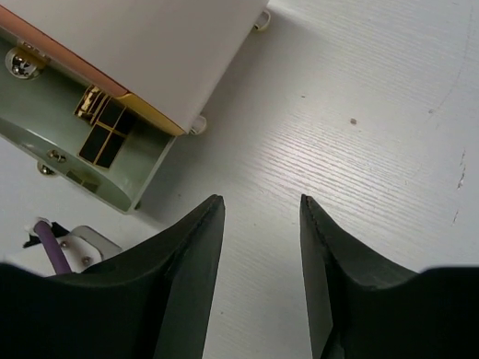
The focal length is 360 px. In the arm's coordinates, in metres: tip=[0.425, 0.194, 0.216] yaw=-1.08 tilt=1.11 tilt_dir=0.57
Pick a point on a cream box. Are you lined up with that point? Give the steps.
Cream box: at (157, 13)
Spot straight below the gripper: (299, 226)
Error right in the image ≈ -0.058 m
Error up in the image ≈ 0.100 m
Image right, in the arm's axes = (cos(yaw), sin(yaw)) = (cos(-1.08), sin(-1.08)) = (0.471, -0.882)
Image up, in the arm's axes = (-sin(yaw), cos(yaw)) = (0.882, 0.471)
Move = error right × image right + error up × image up = -0.058 × (0.471, -0.882) + 0.100 × (0.882, 0.471) = (0.061, 0.098) m
Goal = tip + move = (0.425, 0.194) + (0.061, 0.098) = (0.486, 0.292) m
Distance to move = √(0.061² + 0.098²) = 0.115 m
Lined up (within 0.02 m)? 0.115 ≥ 0.02, so no
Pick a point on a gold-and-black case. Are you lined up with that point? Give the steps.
Gold-and-black case: at (104, 135)
Spot straight below the gripper: (299, 226)
Error right in the image ≈ -0.177 m
Error up in the image ≈ 0.080 m
Image right, in the arm's axes = (cos(yaw), sin(yaw)) = (cos(-1.08), sin(-1.08)) = (0.471, -0.882)
Image up, in the arm's axes = (-sin(yaw), cos(yaw)) = (0.882, 0.471)
Move = error right × image right + error up × image up = -0.177 × (0.471, -0.882) + 0.080 × (0.882, 0.471) = (-0.013, 0.194) m
Goal = tip + move = (0.425, 0.194) + (-0.013, 0.194) = (0.412, 0.388) m
Distance to move = √((-0.013)² + 0.194²) = 0.194 m
Lined up (within 0.02 m)? 0.194 ≥ 0.02, so no
